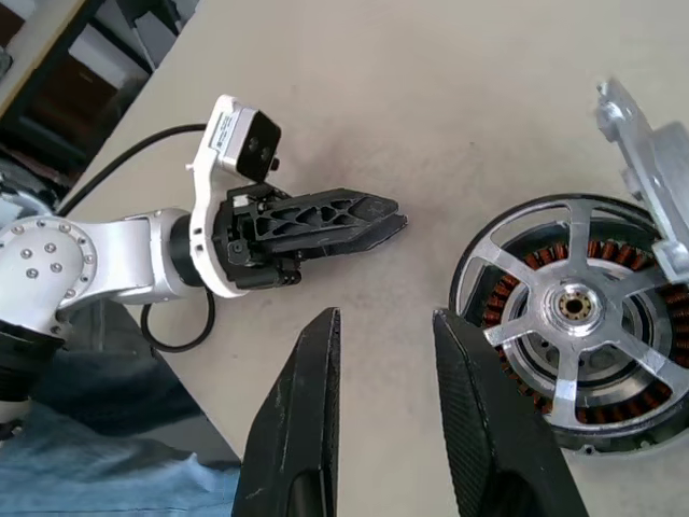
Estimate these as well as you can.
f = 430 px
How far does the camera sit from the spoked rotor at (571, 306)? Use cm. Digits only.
14.6
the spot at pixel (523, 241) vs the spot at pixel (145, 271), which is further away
spot at pixel (145, 271)
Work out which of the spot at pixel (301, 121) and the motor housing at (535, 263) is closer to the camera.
motor housing at (535, 263)
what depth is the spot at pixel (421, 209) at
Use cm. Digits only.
25.3
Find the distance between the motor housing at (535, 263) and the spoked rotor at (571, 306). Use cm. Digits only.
2.1
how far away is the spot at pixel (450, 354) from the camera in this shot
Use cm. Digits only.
8.5
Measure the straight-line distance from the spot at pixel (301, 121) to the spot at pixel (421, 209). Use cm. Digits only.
14.8
